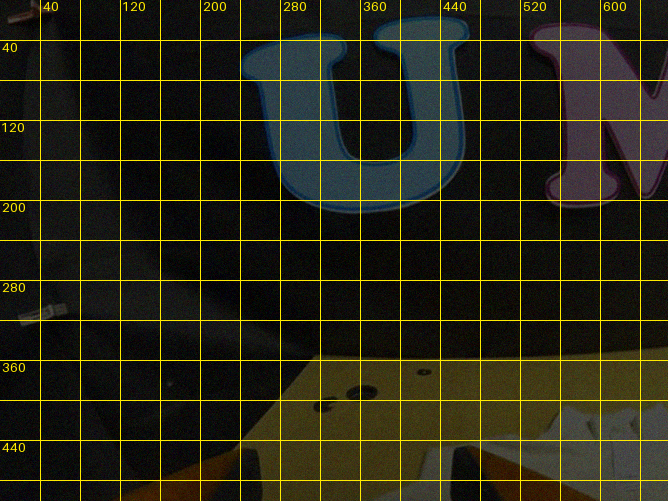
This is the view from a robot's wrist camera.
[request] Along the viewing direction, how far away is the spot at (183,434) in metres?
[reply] Around 0.699 m
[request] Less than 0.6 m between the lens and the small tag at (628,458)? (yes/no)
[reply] Yes
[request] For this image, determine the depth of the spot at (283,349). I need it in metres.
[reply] Around 0.754 m
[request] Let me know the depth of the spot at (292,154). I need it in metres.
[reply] Around 0.563 m
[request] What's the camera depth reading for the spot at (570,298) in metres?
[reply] Around 0.556 m
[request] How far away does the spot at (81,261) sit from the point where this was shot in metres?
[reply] Around 0.630 m
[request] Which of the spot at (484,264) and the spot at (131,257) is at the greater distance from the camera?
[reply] The spot at (131,257)
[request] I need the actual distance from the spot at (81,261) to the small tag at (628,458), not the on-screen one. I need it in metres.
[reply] Around 0.897 m
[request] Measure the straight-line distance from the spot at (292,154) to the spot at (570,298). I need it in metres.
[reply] Around 0.490 m
